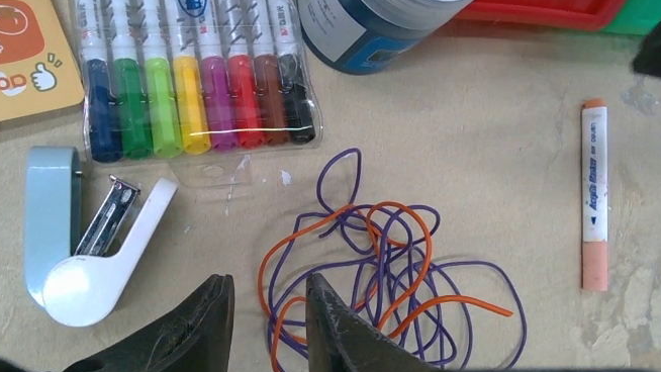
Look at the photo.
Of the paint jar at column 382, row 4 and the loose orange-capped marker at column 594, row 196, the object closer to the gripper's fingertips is the paint jar.
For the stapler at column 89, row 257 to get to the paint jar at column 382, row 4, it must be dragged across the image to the right.
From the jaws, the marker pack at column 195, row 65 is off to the left as seen in the photo.
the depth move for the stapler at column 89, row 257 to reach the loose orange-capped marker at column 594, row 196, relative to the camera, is farther
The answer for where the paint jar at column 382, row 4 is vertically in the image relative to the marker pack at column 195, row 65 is up.
